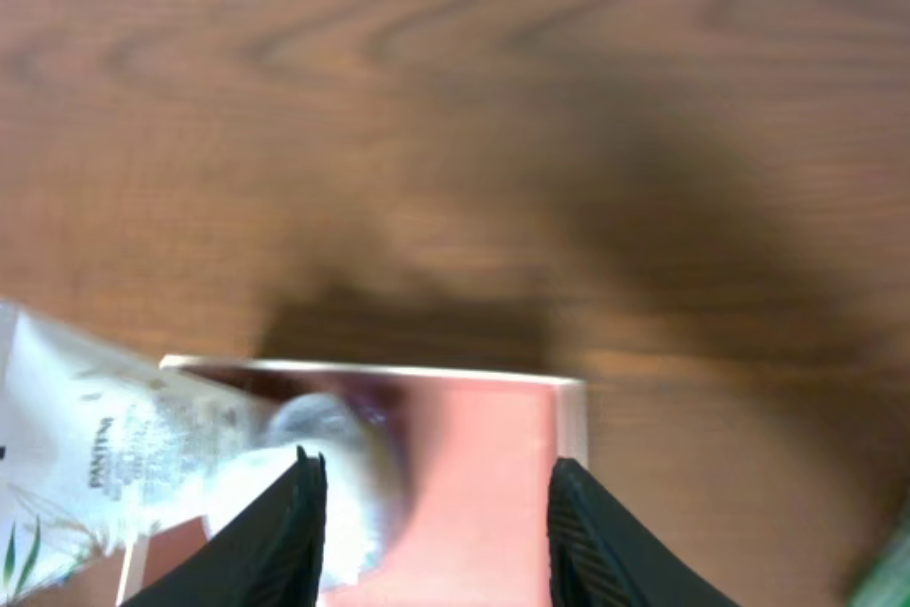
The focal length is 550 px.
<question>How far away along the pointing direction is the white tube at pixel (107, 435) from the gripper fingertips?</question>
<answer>6 centimeters</answer>
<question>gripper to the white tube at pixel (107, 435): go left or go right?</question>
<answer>left</answer>
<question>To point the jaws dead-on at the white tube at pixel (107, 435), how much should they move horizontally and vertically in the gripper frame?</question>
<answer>left by 10 centimeters, then down by 4 centimeters</answer>
